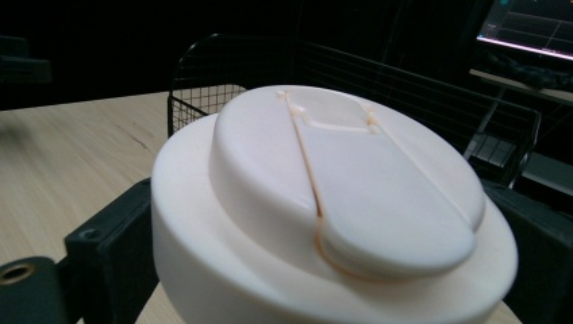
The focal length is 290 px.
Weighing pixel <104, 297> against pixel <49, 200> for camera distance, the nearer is pixel <104, 297>.
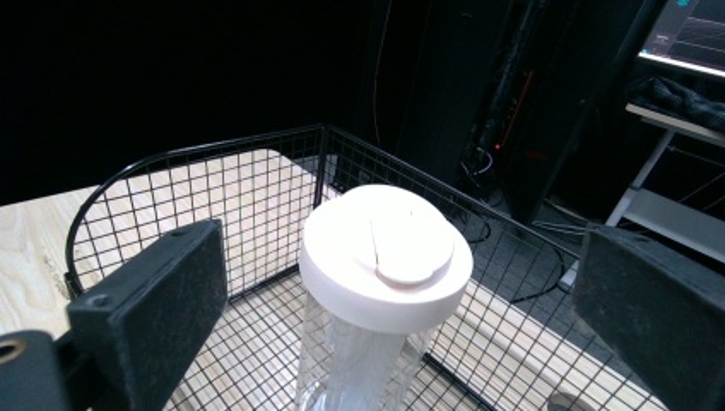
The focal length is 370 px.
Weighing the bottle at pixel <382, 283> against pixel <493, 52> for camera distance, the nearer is the bottle at pixel <382, 283>.
